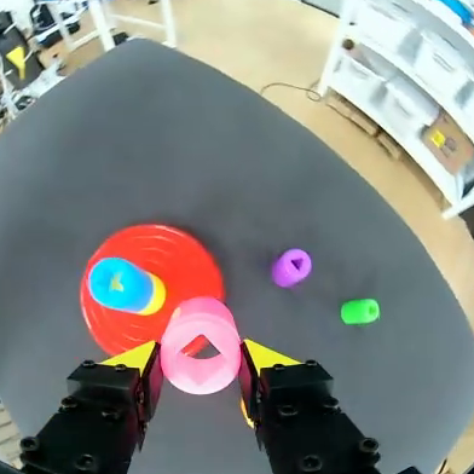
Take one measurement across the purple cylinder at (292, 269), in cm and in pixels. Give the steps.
True span ≈ 3.3 cm
Opposite edges: (279, 256), (302, 279)
Span in the image = √((302 − 279)² + (279 − 256)²) = 33 px
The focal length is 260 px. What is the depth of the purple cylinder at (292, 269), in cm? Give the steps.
Distance = focal length × true span / span in the image = 260 × 3.3 / 33 = 26.0 cm
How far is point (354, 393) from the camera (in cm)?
25.3
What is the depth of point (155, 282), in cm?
25.1
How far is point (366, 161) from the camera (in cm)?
112.2
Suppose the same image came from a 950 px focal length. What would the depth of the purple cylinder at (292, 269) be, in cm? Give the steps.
Distance = focal length × true span / span in the image = 950 × 3.3 / 33 = 95.0 cm
